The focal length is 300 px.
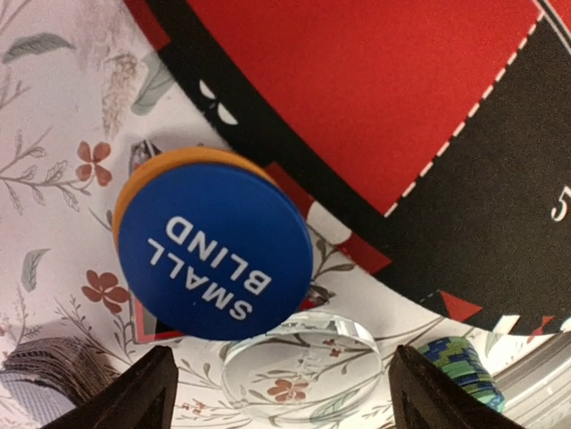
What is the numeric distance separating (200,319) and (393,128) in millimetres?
71

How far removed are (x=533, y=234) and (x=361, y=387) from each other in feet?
0.288

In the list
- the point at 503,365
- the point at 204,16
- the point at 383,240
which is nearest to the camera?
the point at 204,16

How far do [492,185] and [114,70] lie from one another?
115 millimetres

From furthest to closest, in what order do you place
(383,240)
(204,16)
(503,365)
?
(503,365)
(383,240)
(204,16)

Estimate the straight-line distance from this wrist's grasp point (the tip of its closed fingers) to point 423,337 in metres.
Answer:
0.054

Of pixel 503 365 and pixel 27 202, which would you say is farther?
pixel 503 365

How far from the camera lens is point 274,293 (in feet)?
0.236

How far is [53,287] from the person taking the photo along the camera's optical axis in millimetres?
94

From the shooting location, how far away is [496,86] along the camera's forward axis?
2.67 inches

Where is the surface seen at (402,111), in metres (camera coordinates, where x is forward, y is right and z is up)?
(0.071, 0.031, 0.025)

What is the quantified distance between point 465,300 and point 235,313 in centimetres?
8.0

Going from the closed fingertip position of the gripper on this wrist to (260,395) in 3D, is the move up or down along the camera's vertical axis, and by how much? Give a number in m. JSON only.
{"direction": "down", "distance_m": 0.020}

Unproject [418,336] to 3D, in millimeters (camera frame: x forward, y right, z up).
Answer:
(101, 51, -48)

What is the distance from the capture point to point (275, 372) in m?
0.099

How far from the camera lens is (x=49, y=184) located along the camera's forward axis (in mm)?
80

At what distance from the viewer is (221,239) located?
0.219ft

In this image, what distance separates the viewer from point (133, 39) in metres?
0.066

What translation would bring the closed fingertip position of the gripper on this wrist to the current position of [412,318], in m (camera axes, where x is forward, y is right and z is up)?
(0.004, 0.046, 0.013)

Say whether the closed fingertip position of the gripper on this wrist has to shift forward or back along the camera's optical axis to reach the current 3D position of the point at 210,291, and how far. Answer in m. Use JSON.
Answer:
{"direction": "back", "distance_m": 0.022}

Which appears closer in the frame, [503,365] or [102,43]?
[102,43]

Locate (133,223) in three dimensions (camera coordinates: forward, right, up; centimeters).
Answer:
(6.6, -3.5, -0.3)

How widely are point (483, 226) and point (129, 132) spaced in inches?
4.32

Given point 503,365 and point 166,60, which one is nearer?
point 166,60

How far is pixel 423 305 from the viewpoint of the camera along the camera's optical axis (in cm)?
9.3

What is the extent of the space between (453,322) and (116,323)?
12.9 centimetres

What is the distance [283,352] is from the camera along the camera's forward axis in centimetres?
9.6
